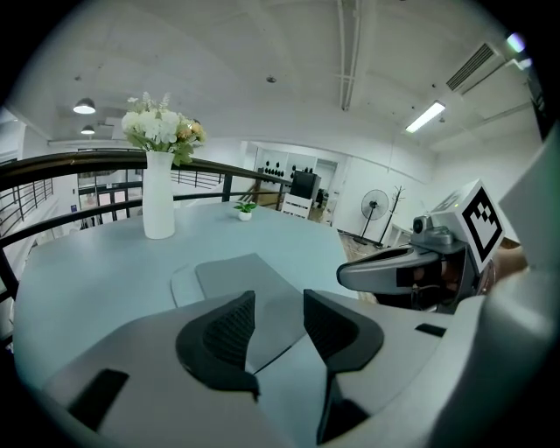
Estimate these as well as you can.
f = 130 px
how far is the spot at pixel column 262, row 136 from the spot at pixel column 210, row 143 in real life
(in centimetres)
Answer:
Around 237 cm.
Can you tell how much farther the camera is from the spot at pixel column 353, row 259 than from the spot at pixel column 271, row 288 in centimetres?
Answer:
Around 200 cm.
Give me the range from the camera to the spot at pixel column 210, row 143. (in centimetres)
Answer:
Around 435 cm.
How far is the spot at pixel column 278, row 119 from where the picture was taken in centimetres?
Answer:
Around 331 cm.
